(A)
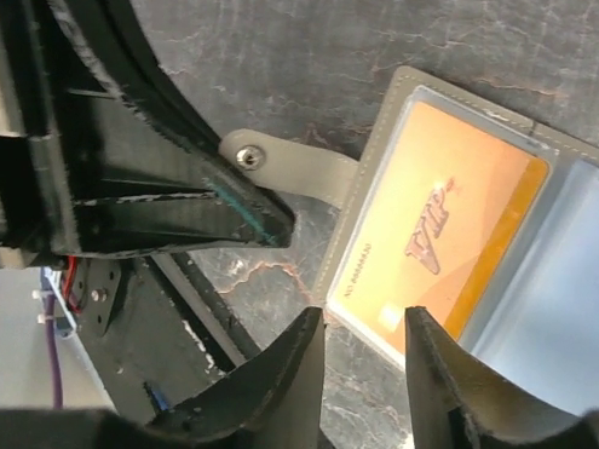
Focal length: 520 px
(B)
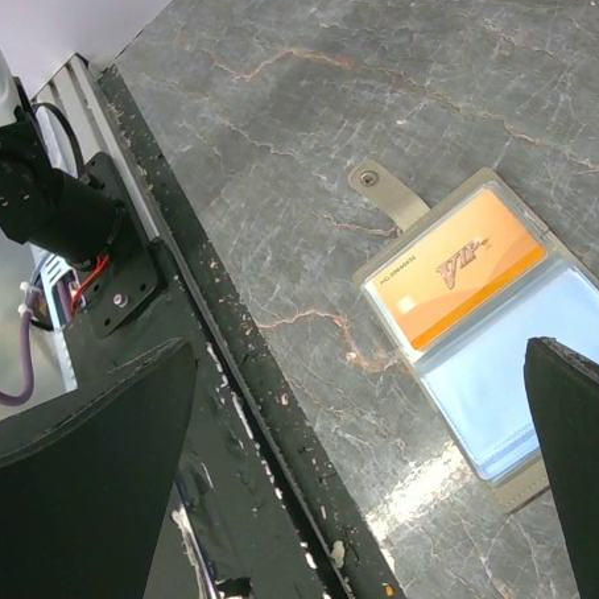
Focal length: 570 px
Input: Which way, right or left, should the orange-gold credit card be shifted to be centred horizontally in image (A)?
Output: left
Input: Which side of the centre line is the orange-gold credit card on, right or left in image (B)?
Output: right
